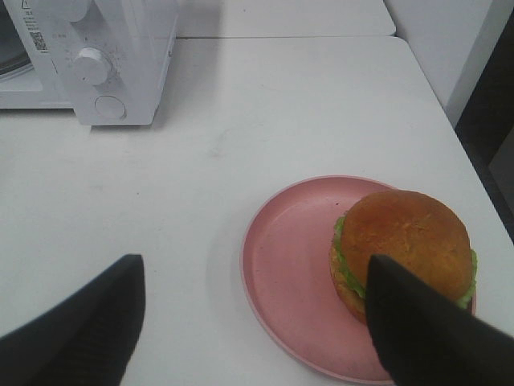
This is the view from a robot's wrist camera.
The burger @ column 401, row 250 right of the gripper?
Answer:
yes
